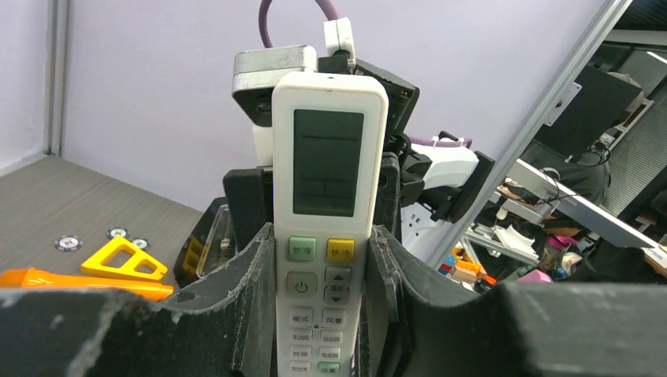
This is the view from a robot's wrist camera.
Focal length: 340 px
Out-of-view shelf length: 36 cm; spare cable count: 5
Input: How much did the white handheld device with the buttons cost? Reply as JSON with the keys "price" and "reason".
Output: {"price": null, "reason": "The photo can't show what it cost."}
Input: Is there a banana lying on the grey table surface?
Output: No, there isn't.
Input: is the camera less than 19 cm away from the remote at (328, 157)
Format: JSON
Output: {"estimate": true}
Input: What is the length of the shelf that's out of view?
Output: The out-of-view shelf is 36 cm long.
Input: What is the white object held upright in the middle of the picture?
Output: A remote control
